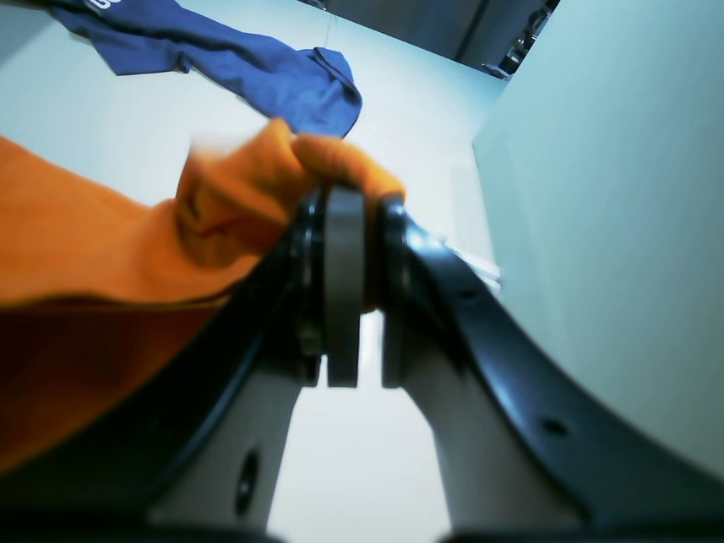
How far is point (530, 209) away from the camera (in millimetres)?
525

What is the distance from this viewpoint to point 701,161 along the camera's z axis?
1.165ft

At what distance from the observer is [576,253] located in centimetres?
45.2

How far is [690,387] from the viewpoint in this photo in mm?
334

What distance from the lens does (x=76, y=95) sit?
0.502 meters

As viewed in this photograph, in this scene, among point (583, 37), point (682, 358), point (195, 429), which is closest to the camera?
point (195, 429)

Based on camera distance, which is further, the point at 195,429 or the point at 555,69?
the point at 555,69

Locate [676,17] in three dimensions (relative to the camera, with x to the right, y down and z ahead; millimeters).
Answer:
(273, -221, 395)

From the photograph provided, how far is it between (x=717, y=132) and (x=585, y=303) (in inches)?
6.73

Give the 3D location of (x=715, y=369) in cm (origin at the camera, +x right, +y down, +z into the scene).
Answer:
(24.6, 6.8, 32.3)

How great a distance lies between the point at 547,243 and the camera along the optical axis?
491 millimetres

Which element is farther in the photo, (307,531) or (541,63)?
(541,63)

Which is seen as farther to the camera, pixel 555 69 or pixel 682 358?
pixel 555 69

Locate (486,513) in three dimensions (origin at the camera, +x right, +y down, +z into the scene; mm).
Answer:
(18, 35, 67)

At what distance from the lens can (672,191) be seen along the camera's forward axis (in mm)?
373

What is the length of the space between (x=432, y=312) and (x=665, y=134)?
16.21 inches

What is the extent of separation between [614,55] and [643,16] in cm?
3.9

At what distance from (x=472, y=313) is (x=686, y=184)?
382 millimetres

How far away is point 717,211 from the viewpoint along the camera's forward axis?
1.112 ft

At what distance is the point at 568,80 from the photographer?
1.673 feet

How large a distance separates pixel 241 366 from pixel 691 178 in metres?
0.411

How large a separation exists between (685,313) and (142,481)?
399mm

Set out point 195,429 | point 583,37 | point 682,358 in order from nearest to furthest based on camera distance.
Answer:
point 195,429
point 682,358
point 583,37
